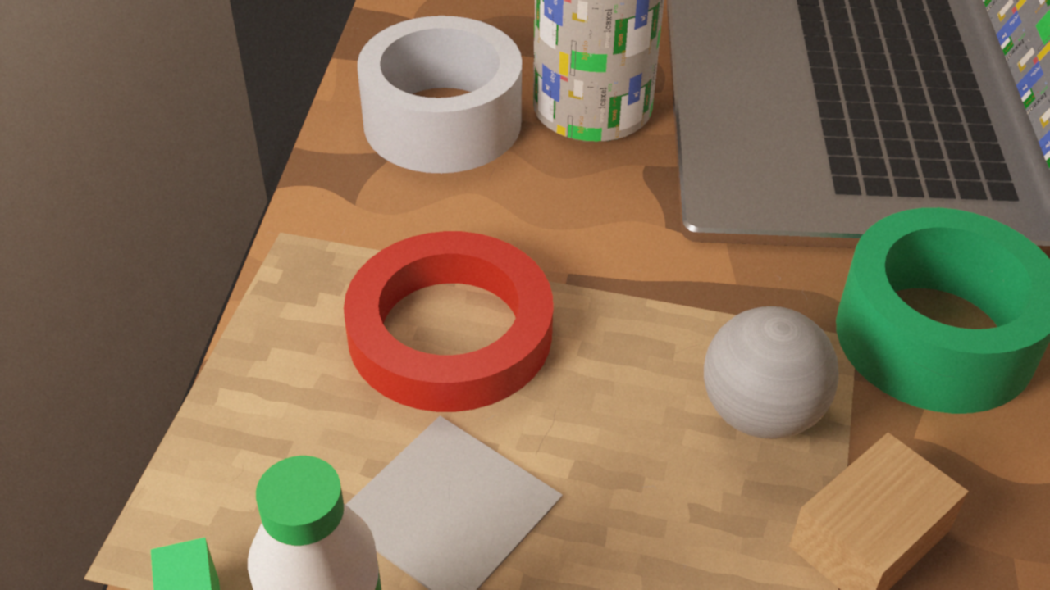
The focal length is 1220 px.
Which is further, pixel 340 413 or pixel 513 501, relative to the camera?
pixel 340 413

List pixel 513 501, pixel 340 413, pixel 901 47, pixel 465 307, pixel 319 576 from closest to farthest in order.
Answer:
pixel 319 576 < pixel 513 501 < pixel 340 413 < pixel 465 307 < pixel 901 47

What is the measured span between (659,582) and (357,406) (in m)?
0.183

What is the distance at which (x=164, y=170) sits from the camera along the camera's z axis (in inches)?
53.94

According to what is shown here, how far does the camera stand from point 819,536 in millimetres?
556

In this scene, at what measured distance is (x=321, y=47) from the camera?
6.655 ft

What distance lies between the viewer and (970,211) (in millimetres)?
732

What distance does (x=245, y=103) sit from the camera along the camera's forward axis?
5.319 feet

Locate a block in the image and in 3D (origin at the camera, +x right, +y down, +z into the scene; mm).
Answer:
[877, 517], at (160, 101, 553)

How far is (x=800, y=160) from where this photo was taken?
76.3cm

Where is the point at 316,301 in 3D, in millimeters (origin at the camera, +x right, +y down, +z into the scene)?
(-118, 3, 689)

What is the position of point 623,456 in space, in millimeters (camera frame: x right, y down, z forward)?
(50, 82, 616)

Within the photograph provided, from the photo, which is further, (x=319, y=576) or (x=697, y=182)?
(x=697, y=182)

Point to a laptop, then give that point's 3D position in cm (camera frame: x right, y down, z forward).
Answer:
(858,115), at (21.8, -11.7, 79.3)

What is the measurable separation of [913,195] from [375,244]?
1.074 ft

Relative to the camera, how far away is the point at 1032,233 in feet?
2.356

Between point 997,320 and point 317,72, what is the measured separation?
4.860 feet

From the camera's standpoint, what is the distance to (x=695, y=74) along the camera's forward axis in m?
0.825

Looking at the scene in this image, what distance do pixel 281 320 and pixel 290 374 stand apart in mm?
40
